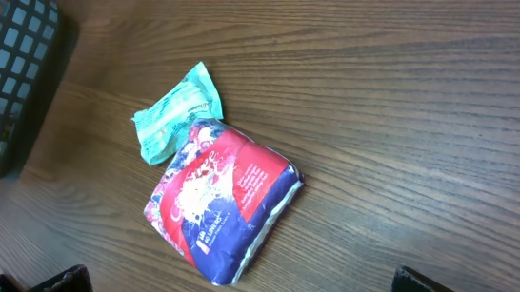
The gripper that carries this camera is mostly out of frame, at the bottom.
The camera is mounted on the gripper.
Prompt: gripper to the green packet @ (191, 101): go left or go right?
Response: Hmm, left.

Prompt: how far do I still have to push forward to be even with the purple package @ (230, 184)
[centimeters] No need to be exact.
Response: That'd be 18 centimeters.

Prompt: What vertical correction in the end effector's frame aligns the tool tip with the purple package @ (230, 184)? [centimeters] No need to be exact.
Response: It's 6 centimeters down.

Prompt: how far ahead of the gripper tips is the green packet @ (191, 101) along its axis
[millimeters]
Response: About 286 millimeters along the axis.

